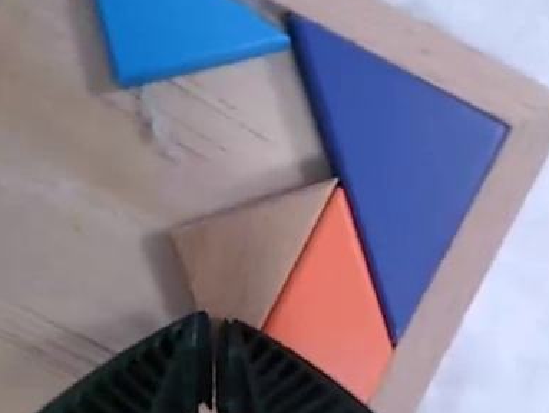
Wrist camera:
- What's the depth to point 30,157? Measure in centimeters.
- Looks like 12.8 centimeters.
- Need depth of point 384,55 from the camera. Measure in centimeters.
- Close to 12.9 centimeters.
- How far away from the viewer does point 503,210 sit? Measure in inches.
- Looks like 5.3 inches.
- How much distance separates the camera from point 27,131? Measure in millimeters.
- It's about 127 millimeters away.
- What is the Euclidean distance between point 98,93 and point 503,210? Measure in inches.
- Around 3.3 inches.
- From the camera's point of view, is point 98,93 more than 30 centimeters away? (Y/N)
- N
